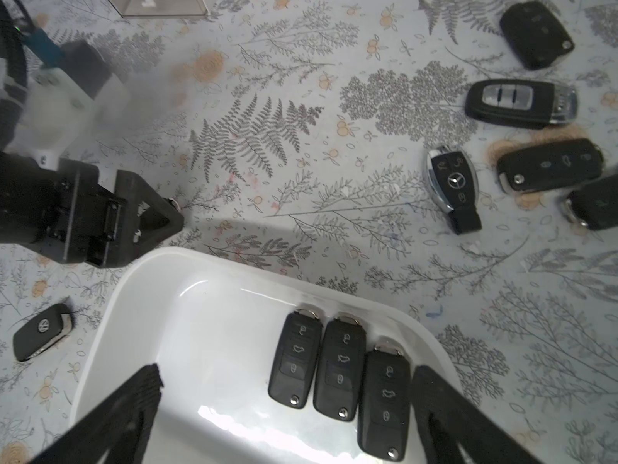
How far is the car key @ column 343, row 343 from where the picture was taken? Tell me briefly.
Somewhere near 20.1 cm.
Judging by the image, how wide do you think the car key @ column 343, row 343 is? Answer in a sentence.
I'd estimate 3.3 cm.
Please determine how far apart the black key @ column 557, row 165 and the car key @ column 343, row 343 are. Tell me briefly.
Somewhere around 20.9 cm.
